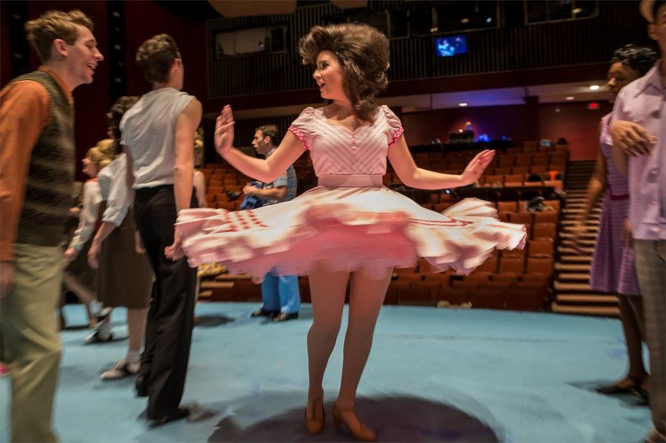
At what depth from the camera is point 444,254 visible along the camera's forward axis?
1333 mm

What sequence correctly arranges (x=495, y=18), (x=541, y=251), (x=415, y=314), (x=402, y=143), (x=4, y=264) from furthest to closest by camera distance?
(x=495, y=18) > (x=541, y=251) > (x=415, y=314) > (x=402, y=143) > (x=4, y=264)

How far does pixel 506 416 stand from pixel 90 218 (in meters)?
2.50

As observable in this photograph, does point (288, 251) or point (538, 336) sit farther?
point (538, 336)

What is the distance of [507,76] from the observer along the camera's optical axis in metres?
11.0

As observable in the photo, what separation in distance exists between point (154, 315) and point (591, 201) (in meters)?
1.91

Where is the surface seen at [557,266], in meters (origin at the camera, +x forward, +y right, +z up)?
(5.33, 2.42, -0.49)

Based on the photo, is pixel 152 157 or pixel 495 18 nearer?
pixel 152 157

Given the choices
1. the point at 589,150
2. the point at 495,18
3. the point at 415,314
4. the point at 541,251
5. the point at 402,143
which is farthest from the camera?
the point at 589,150

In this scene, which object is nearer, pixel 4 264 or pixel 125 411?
pixel 4 264

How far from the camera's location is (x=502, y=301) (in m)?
4.25

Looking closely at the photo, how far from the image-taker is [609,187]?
87.8 inches

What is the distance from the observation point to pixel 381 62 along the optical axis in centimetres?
175

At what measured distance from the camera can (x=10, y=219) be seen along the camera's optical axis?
1.20 meters

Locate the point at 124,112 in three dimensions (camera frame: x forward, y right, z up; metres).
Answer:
(2.53, -1.07, 0.56)

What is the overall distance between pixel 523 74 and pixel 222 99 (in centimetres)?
710

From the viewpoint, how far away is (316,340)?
5.78 feet

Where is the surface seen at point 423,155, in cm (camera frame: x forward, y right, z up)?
(995, 182, 134)

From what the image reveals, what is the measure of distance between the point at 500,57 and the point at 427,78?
5.48 feet

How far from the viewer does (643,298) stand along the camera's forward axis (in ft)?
5.19

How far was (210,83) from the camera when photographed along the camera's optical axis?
12438 mm

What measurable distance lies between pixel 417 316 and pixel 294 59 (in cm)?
938

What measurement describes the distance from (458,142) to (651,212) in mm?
9083
